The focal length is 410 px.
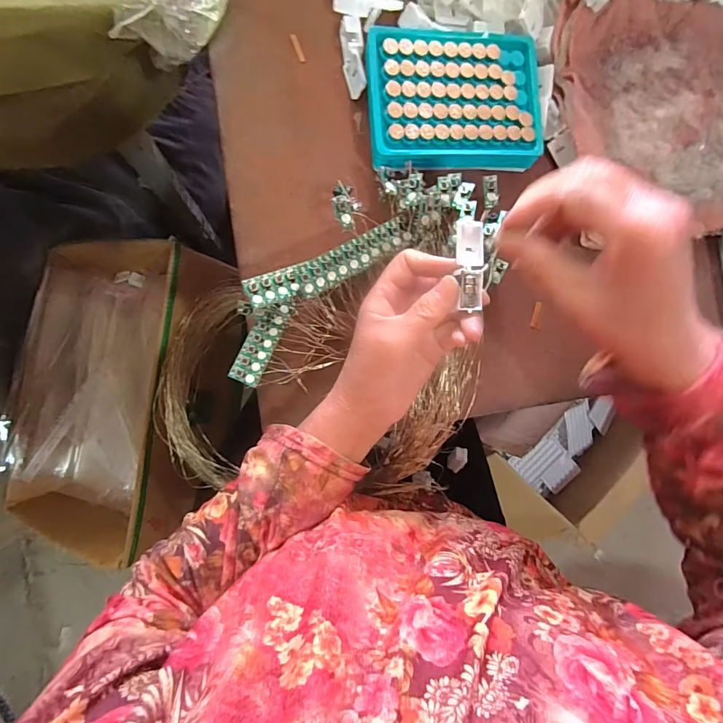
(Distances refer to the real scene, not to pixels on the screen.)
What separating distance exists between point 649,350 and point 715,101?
316 mm

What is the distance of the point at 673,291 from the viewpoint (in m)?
0.205

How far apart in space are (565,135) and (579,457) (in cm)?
94.8

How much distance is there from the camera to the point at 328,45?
0.334 m

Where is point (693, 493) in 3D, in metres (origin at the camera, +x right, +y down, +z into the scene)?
(0.214, 0.085, 0.266)

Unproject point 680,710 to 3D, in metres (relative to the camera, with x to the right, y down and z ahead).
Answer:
(0.155, 0.170, 0.201)

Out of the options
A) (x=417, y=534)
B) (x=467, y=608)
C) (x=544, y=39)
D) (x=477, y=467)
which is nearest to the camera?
(x=467, y=608)

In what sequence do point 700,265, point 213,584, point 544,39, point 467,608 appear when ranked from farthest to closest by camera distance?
point 700,265 → point 544,39 → point 213,584 → point 467,608

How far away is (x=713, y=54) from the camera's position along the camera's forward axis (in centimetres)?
36.7

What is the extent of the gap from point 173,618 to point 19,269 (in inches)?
24.71

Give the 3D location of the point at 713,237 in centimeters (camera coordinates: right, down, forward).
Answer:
(31.9, -11.3, 37.4)

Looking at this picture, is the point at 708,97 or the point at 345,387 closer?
the point at 345,387

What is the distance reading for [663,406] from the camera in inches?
9.42

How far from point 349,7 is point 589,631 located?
45.2 cm

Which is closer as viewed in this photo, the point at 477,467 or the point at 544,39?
the point at 544,39

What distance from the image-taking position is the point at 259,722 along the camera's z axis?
169 mm

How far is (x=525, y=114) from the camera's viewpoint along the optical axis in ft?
1.050

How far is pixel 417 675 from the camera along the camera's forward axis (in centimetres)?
18.7

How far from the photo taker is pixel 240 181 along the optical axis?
0.318 m

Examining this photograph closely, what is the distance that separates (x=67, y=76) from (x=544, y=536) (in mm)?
1121

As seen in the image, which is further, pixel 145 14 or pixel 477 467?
pixel 477 467

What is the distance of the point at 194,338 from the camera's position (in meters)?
0.552

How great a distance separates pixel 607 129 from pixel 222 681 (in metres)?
0.461
